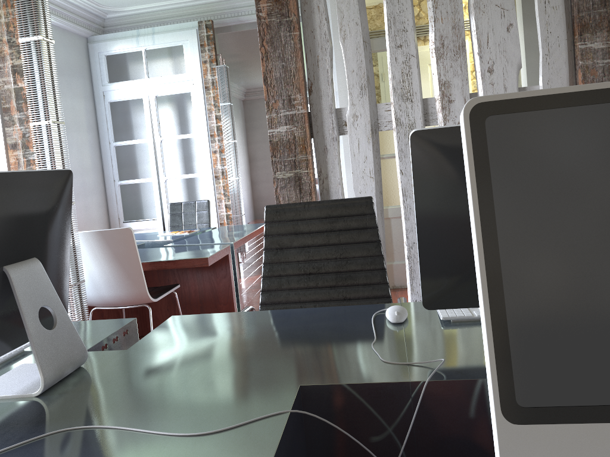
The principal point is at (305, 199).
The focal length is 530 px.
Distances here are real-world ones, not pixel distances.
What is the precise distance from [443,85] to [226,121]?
146 inches

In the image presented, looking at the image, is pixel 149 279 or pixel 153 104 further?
pixel 153 104

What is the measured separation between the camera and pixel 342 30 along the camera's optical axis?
7.39 ft

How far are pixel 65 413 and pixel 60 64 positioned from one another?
500cm

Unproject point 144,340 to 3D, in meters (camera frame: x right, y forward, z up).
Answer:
(-0.44, 1.44, -0.38)

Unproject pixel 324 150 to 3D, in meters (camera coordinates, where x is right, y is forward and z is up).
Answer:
(0.09, 2.30, 0.21)

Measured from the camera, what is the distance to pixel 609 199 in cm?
52

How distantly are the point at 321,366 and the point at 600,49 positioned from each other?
175 cm

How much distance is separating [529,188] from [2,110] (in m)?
2.71

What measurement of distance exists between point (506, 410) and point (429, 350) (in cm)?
66

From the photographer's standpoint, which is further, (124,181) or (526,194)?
(124,181)

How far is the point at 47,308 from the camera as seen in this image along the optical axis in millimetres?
1210

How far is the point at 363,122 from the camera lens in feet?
7.44

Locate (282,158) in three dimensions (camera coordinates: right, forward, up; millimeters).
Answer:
(-99, 2288, 176)

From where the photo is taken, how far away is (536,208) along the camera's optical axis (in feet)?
1.73

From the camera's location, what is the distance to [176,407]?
3.26 feet

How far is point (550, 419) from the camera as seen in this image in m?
0.51

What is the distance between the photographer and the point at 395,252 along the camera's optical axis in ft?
15.2

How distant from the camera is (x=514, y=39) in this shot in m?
2.15

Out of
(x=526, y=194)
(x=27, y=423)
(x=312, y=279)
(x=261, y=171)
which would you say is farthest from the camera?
(x=261, y=171)

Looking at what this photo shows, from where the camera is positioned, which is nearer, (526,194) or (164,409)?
(526,194)

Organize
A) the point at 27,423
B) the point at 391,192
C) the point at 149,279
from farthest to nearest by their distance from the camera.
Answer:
the point at 391,192, the point at 149,279, the point at 27,423

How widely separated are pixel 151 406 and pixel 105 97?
536 centimetres
